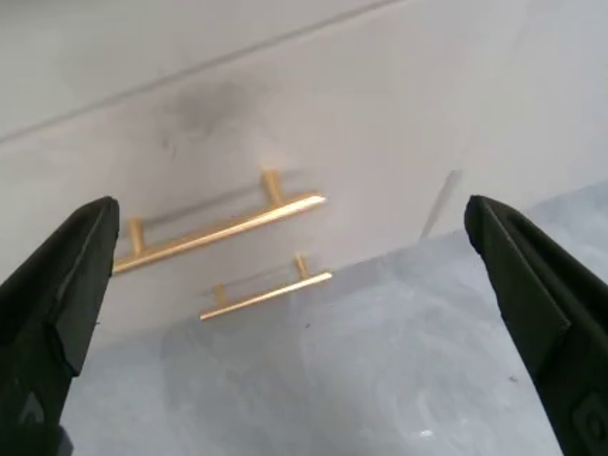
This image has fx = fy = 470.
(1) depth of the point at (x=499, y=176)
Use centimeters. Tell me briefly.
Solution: The estimated depth of the point at (x=499, y=176) from the camera is 50.9cm.
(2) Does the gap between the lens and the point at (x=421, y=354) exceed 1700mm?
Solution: No
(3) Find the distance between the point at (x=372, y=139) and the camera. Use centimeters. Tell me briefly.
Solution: The point at (x=372, y=139) appears at a camera distance of 32.4cm.
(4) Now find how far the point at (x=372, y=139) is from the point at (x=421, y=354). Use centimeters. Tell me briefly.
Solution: The segment joining the point at (x=421, y=354) and the point at (x=372, y=139) has a length of 47.6cm.
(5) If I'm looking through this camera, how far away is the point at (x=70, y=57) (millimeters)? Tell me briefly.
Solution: Measured from the camera, the point at (x=70, y=57) is 169mm away.
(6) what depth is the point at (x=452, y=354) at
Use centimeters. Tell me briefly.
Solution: Relative to the camera, the point at (x=452, y=354) sits at a depth of 70.6cm.
